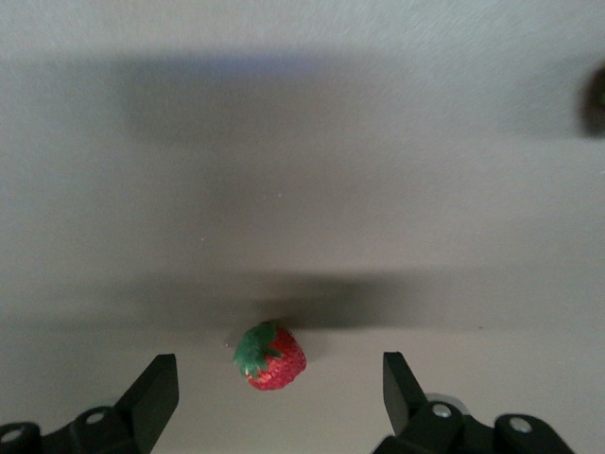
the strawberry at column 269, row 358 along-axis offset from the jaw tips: 0.018 m
